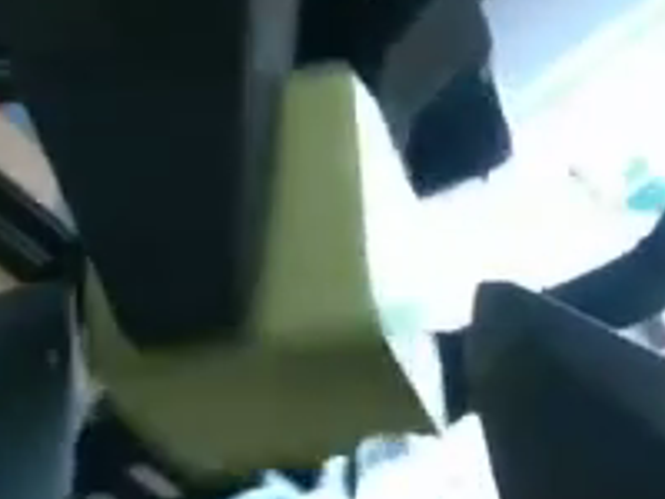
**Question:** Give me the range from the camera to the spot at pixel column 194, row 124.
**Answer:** 108 millimeters

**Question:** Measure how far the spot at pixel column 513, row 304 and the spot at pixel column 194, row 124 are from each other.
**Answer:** 35 millimeters

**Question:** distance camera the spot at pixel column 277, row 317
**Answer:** 103 millimeters

